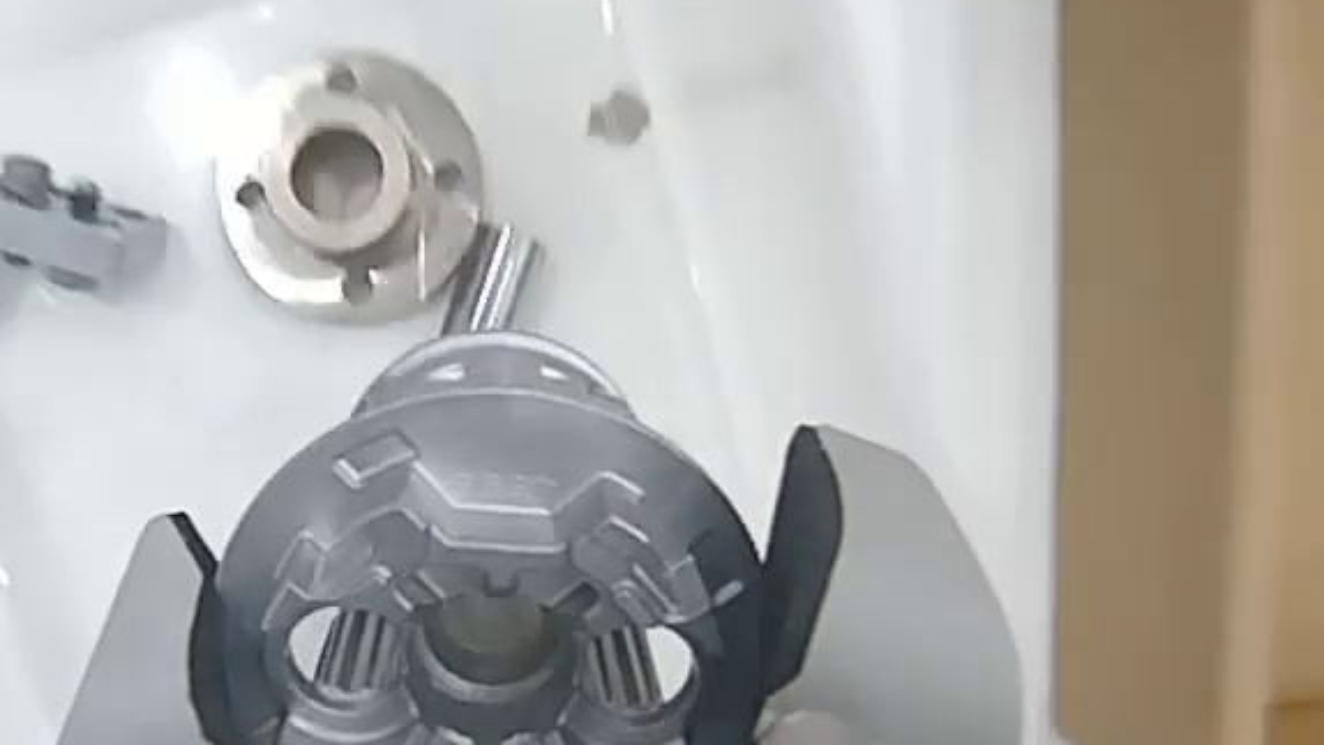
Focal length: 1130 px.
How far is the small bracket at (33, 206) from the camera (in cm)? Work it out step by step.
Actual span ≈ 2.7 cm
Opposite edges: (20, 158), (56, 285)
Span in pixels = √((56 - 20)² + (285 - 158)²) = 132 px
Depth = focal length · actual span / span in pixels = 1130 · 2.7 / 132 = 23.1 cm
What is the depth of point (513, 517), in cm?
11.1
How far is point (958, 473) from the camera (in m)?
0.25
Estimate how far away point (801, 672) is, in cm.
9.6
